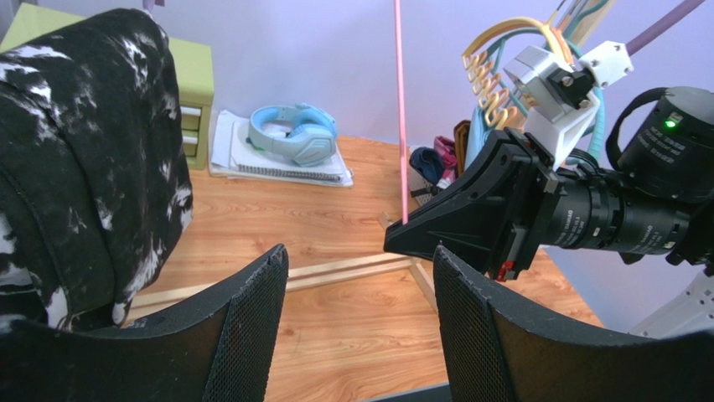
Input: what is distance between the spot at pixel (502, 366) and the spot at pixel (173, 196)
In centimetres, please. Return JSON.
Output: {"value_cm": 37.3}
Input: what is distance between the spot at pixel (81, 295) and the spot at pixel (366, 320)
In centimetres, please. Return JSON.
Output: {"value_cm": 44.5}
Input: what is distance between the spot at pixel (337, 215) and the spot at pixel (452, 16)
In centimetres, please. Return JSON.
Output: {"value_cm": 58.4}
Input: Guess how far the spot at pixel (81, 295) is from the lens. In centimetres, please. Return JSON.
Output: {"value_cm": 24.1}
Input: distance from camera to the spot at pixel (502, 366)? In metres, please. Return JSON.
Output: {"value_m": 0.076}
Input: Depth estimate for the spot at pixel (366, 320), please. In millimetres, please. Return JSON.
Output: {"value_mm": 616}
